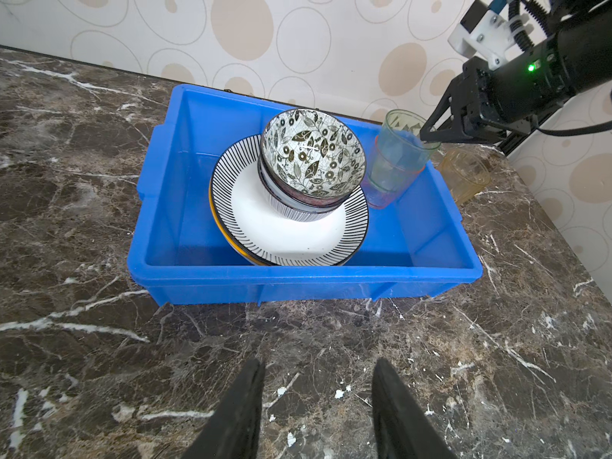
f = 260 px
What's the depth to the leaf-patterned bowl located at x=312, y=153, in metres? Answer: 0.331 metres
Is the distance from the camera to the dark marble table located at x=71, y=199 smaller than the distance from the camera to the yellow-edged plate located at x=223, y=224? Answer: no
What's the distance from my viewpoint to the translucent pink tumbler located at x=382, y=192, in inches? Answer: 15.7 inches
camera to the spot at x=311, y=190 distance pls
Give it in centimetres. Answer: 31.6 centimetres
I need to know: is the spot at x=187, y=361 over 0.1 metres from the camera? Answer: yes
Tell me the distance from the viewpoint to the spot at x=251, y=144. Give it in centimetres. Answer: 35.2 centimetres
